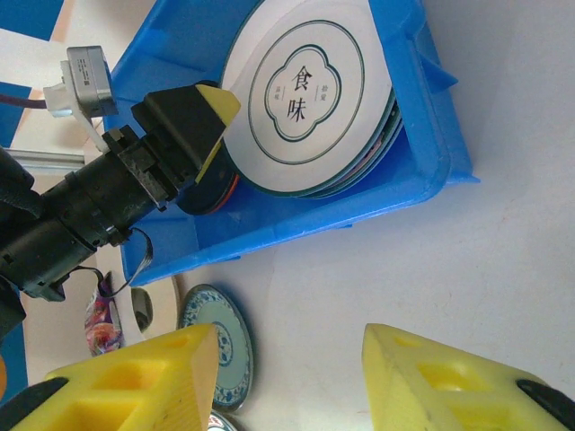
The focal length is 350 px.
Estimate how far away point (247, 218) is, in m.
0.384
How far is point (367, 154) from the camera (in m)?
0.244
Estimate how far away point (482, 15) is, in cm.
22.0
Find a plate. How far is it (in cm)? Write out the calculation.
Location: (207, 305)
Edges: (196, 287), (244, 399)
Span in pixels = √((244 - 196)² + (399 - 287)²) = 122 px
Real span ≈ 14.2 cm
Depth = focal length × real span / span in pixels = 350 × 14.2 / 122 = 40.7 cm
